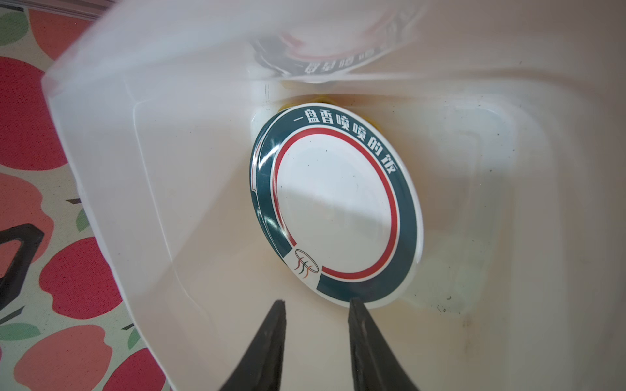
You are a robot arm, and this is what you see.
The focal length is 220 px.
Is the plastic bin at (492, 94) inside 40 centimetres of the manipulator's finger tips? Yep.
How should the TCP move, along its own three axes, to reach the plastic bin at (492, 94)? Right 11.8 centimetres, up 7.6 centimetres, forward 9.6 centimetres.
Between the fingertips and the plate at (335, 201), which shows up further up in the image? The plate at (335, 201).
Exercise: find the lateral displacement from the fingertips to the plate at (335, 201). Right 1.8 centimetres.
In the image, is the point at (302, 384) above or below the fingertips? Below.
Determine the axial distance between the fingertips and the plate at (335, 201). ~10.9 centimetres.
